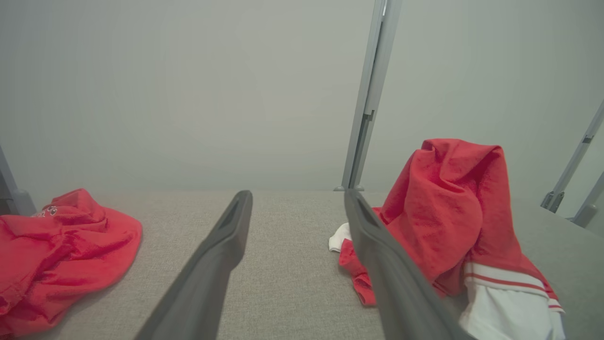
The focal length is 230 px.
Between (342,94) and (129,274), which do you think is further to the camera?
(342,94)

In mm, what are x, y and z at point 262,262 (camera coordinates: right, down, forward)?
(-48, 98, 271)

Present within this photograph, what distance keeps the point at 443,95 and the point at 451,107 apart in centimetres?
5.5

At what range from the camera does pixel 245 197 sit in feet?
0.317

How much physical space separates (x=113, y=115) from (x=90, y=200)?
384 mm

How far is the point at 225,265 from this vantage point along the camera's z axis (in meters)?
0.073

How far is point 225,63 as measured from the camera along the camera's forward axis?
1.890ft

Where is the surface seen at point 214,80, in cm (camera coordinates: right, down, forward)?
(-22.6, -25.4, 58.7)

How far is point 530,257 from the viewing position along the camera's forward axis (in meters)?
0.338

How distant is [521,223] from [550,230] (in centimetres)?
6.2

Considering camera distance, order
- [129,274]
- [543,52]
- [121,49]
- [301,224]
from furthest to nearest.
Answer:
[543,52]
[121,49]
[301,224]
[129,274]

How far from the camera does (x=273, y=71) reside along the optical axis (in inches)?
23.95

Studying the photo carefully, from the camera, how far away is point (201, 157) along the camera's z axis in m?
0.659

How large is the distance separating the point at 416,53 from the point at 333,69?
25.6 centimetres

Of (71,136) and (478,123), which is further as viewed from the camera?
(478,123)

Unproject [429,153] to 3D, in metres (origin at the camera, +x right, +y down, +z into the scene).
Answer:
(0.138, -0.028, 0.251)

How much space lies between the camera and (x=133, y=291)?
0.724 ft

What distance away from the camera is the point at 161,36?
52.3 cm

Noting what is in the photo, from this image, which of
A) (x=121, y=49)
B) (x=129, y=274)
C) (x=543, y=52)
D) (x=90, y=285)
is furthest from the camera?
(x=543, y=52)

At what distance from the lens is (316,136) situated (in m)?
0.704

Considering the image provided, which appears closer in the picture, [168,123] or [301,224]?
[301,224]

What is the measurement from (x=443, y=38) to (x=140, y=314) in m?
0.894

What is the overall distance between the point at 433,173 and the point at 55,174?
875mm
